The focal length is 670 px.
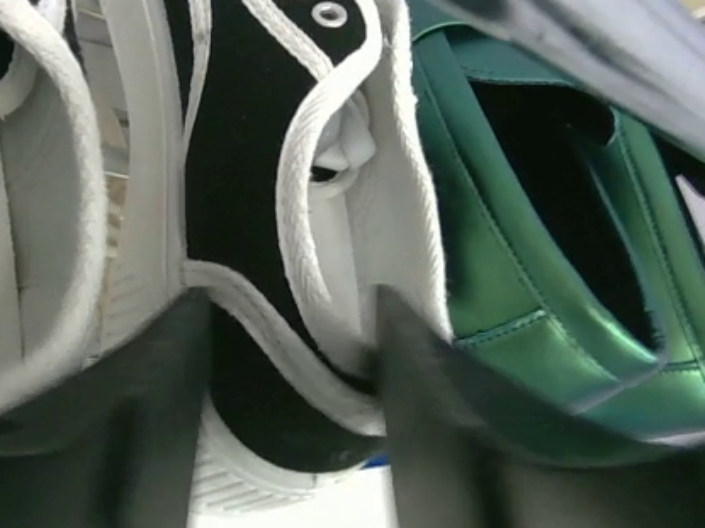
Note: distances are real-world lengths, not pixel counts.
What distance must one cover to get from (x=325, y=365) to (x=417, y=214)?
5.5 centimetres

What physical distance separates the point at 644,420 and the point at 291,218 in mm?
206

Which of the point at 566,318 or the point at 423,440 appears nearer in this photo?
the point at 423,440

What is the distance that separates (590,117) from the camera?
26.8 cm

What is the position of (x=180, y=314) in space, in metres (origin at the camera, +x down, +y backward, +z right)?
(0.009, -0.120, -0.031)

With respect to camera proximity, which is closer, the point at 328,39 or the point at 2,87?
the point at 2,87

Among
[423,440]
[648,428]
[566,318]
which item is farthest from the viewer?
[648,428]

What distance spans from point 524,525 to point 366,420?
0.083 meters

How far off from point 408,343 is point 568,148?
197 mm

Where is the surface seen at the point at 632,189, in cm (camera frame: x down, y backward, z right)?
(-3.0, -27.7, 11.2)

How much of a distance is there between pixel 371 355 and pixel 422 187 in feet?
0.178

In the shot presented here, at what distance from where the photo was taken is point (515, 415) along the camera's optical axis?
80mm

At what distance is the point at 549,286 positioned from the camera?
0.191 m

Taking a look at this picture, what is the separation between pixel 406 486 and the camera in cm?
10.2

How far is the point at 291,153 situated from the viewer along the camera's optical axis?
143mm

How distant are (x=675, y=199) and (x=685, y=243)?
1.9 centimetres

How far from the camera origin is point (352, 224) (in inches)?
7.03

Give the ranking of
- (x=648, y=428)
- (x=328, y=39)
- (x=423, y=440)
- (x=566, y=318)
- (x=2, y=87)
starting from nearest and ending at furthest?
1. (x=423, y=440)
2. (x=2, y=87)
3. (x=328, y=39)
4. (x=566, y=318)
5. (x=648, y=428)

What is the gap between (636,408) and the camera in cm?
28.0

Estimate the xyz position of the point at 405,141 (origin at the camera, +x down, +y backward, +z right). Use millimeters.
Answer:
(-32, -174, 13)

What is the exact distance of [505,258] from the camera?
0.197 m

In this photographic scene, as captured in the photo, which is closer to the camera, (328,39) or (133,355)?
(133,355)

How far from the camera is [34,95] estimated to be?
0.408ft
